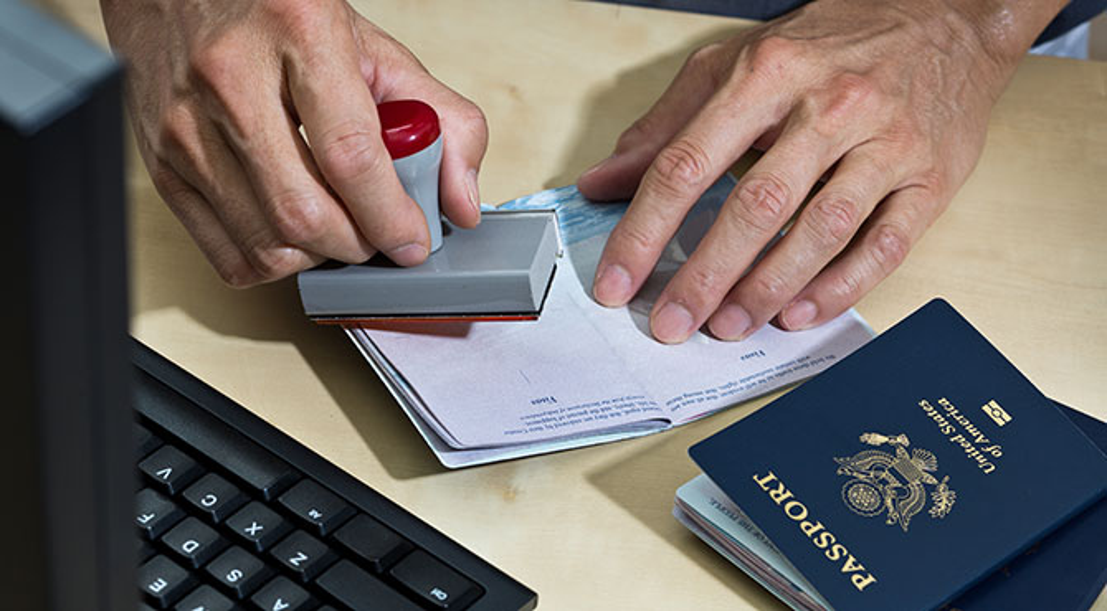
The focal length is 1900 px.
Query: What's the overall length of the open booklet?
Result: I'd say 0.163 m.
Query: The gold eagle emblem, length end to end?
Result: Somewhere around 0.039 m.
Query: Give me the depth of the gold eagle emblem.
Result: I'd estimate 0.584 m.
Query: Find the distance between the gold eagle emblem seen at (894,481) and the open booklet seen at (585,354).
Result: It comes to 0.126 m.
